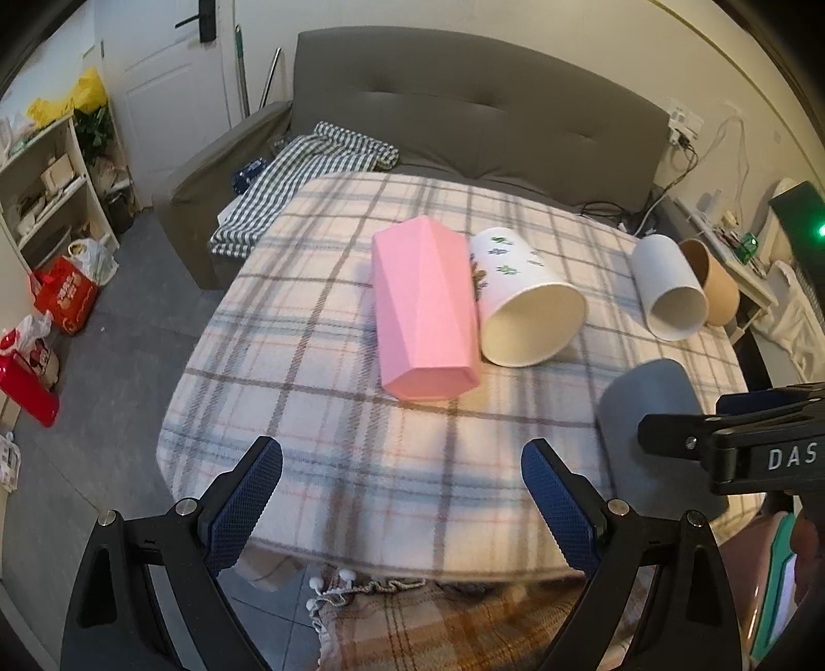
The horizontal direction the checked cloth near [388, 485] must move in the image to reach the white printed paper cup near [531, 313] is right.
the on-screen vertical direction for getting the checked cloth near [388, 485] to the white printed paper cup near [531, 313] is up
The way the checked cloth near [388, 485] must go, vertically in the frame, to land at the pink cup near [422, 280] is up.
